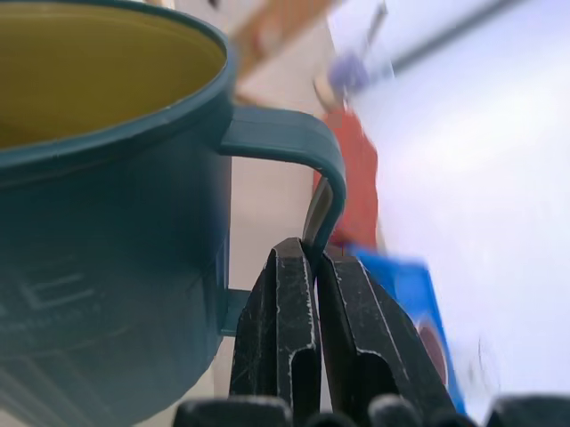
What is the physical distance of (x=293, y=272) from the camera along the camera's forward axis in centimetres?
7.4

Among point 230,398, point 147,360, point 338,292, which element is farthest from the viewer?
point 147,360

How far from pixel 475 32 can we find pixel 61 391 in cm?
85.5

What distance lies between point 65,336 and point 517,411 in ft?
0.266

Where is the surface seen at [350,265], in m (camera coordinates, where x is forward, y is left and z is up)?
(0.077, -0.015, -0.011)

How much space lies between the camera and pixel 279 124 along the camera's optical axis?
0.247 ft

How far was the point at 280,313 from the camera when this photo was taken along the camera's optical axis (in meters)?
0.063

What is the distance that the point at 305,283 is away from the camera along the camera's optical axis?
7.1cm

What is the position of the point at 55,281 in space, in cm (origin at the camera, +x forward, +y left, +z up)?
(6.3, 4.1, -1.2)

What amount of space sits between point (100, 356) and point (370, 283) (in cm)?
6.4

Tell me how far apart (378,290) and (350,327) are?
1.3 centimetres

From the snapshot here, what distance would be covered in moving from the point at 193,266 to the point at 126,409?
5.7 centimetres

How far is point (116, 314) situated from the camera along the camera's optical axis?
7.3cm

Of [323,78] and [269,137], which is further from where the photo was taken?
[323,78]

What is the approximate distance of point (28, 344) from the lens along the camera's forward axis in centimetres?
7.1

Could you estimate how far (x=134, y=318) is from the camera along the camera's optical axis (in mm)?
77

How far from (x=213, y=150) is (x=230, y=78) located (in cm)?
1.5

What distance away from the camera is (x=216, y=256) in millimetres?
90

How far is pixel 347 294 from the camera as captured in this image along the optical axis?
0.226 ft

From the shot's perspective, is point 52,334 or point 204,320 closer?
point 52,334

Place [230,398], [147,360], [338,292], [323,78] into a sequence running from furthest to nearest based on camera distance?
1. [323,78]
2. [147,360]
3. [338,292]
4. [230,398]

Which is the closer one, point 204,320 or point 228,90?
point 228,90

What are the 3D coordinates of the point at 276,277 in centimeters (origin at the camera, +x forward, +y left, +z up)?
(7.3, 0.1, -1.3)
